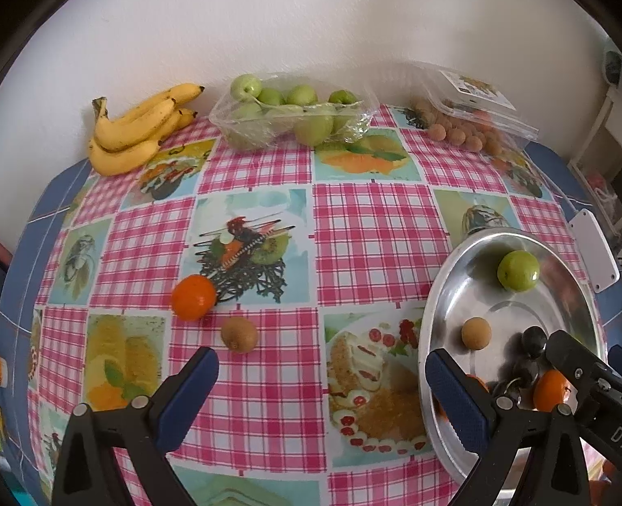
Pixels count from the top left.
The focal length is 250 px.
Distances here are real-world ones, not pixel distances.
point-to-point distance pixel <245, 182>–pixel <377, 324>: 18.7 cm
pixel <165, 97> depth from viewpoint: 27.5 cm
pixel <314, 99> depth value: 29.3 cm
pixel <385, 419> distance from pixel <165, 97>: 46.4 cm
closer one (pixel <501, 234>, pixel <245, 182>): Pixel <501, 234>
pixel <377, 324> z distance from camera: 17.4 cm
